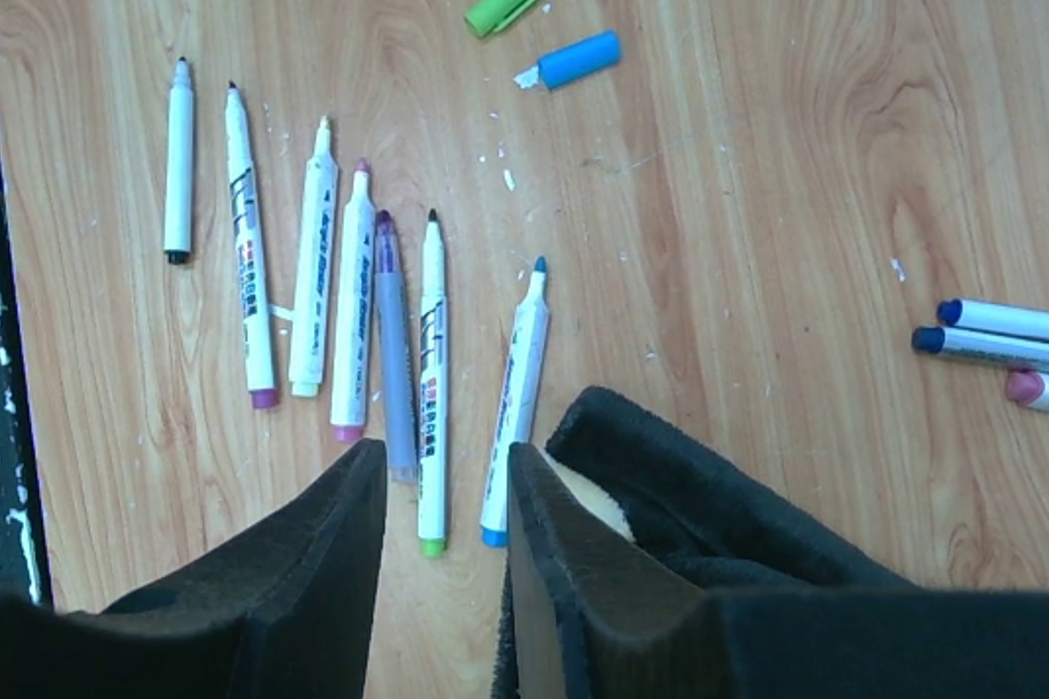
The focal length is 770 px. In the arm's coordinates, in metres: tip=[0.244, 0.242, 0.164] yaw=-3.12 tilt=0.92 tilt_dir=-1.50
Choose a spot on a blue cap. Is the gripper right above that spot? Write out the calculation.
Blue cap: pixel (568, 63)
Going straight down, the gripper lands at: (483, 432)
Error right in the picture ~ 0.034 m
Error up in the picture ~ 0.142 m
Picture right, in the arm's axes = (cos(yaw), sin(yaw)) = (cos(-3.12), sin(-3.12)) = (-1.000, -0.022)
Picture up, in the arm's axes = (-sin(yaw), cos(yaw)) = (0.022, -1.000)
Move = error right * picture right + error up * picture up = 0.034 * (-1.000, -0.022) + 0.142 * (0.022, -1.000) = (-0.031, -0.143) m
Goal = tip + move = (0.244, 0.242) + (-0.031, -0.143) = (0.213, 0.099) m
Distance to move = sqrt((-0.031)**2 + (-0.143)**2) = 0.146 m
Lined up (within 0.02 m)? 0.146 >= 0.02, so no
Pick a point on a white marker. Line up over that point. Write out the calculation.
White marker: pixel (307, 368)
Going straight down, the gripper lands at: (483, 432)
Error right in the picture ~ -0.067 m
Error up in the picture ~ 0.025 m
Picture right, in the arm's axes = (cos(yaw), sin(yaw)) = (cos(-3.12), sin(-3.12)) = (-1.000, -0.022)
Picture up, in the arm's axes = (-sin(yaw), cos(yaw)) = (0.022, -1.000)
Move = error right * picture right + error up * picture up = -0.067 * (-1.000, -0.022) + 0.025 * (0.022, -1.000) = (0.068, -0.024) m
Goal = tip + move = (0.244, 0.242) + (0.068, -0.024) = (0.312, 0.218) m
Distance to move = sqrt(0.068**2 + (-0.024)**2) = 0.072 m
Lined up to begin with (within 0.02 m)? 0.072 >= 0.02, so no
